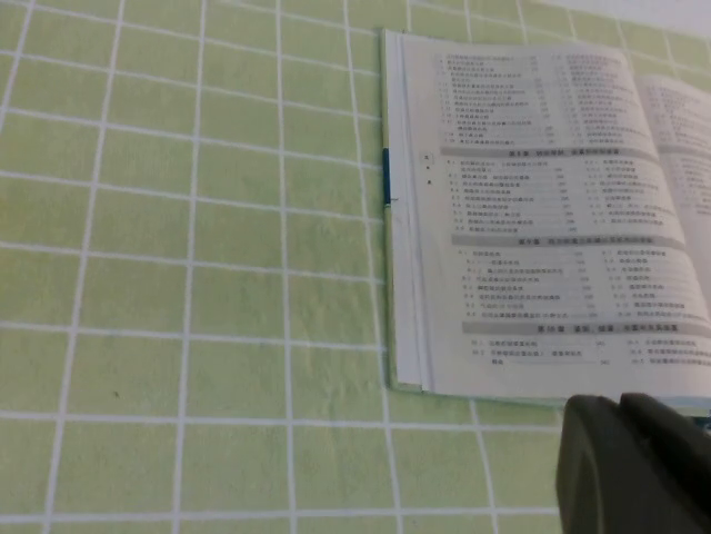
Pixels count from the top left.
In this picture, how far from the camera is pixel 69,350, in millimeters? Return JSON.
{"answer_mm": 303}
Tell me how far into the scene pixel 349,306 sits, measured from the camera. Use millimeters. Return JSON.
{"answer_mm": 359}
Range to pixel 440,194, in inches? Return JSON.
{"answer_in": 16.2}
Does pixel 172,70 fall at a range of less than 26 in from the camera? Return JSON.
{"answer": true}
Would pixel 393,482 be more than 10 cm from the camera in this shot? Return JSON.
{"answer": true}
